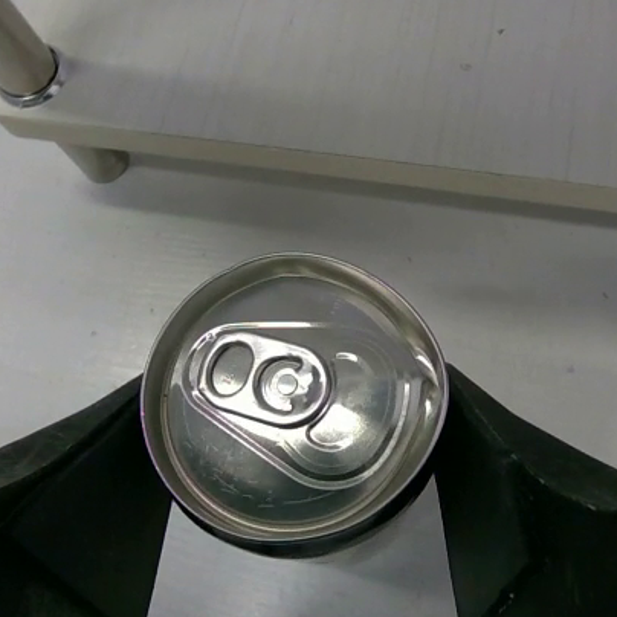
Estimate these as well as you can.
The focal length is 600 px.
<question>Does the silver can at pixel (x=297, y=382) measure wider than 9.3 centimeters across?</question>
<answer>No</answer>
